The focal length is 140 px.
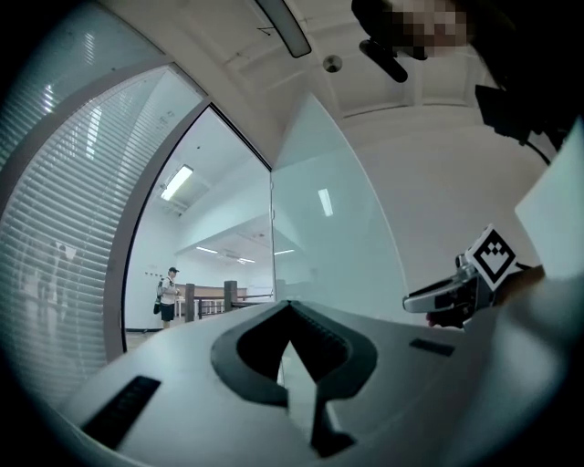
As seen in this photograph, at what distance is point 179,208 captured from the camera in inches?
130.49

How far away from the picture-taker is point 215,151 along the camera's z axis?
2369 mm

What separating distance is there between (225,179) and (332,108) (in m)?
2.590

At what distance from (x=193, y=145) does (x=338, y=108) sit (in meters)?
2.739

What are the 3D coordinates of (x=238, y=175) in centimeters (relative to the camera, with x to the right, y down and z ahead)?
(-110.8, -120.8, 267.1)

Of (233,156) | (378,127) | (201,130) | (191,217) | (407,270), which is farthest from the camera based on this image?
(191,217)

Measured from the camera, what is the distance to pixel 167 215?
312.4 centimetres

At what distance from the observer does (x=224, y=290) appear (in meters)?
1.805

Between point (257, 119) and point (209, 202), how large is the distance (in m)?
2.277

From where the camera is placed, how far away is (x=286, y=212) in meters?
0.952

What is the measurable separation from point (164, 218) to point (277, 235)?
4.018 meters

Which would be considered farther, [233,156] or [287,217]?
[233,156]

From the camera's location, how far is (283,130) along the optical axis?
2205 mm

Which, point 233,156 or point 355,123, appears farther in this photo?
point 233,156

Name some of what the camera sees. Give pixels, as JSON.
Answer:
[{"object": "door pane", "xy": [328, 246]}]

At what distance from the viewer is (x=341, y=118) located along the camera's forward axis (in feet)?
6.110

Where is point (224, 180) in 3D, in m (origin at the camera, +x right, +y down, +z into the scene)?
(-1.565, -1.228, 2.901)

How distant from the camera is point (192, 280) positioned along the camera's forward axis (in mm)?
2898
